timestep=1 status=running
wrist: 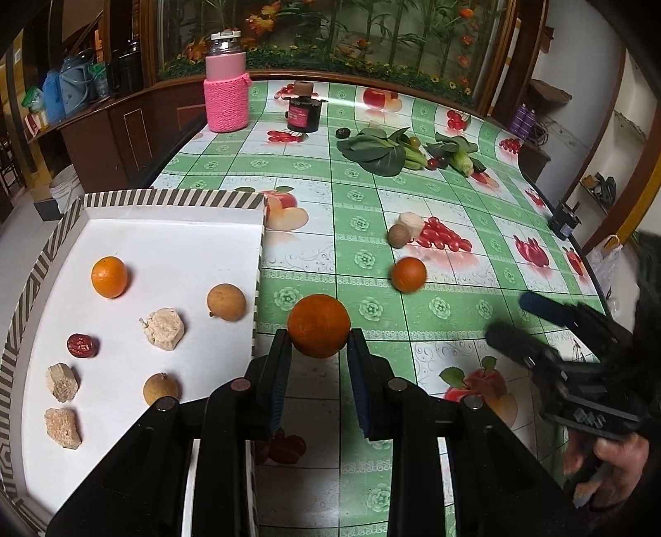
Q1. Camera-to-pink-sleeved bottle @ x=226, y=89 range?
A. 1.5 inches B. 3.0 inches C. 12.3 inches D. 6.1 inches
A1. C.

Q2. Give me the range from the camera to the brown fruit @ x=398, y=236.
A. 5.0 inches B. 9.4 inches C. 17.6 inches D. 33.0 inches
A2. B.

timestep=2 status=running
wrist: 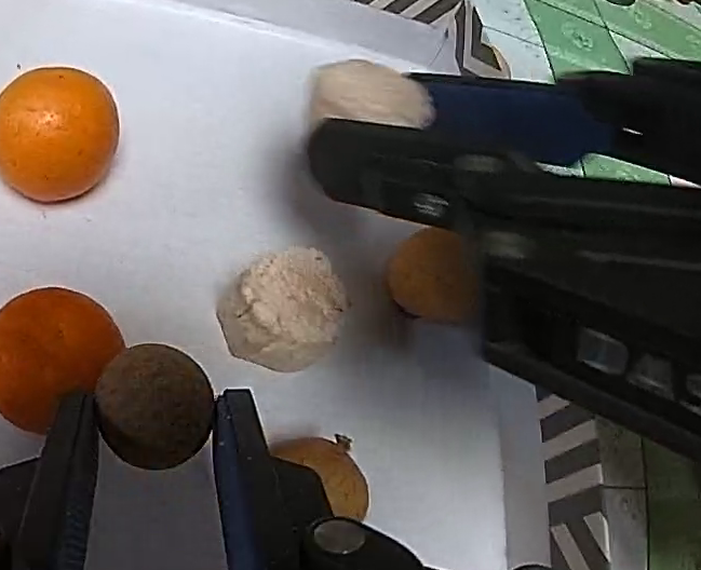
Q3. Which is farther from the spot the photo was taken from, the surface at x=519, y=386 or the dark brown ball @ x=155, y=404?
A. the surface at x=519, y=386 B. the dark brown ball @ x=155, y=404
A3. A.

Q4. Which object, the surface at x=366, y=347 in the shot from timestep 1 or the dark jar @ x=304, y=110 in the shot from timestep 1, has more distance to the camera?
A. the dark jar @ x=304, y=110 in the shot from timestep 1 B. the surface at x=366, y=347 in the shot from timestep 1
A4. A.

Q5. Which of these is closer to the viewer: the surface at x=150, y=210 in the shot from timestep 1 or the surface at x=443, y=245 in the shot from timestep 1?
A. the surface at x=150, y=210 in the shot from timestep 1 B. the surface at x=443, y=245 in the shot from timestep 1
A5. A.

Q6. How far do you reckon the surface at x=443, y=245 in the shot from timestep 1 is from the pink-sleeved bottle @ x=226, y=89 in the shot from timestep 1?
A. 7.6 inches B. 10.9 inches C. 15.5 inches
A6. C.

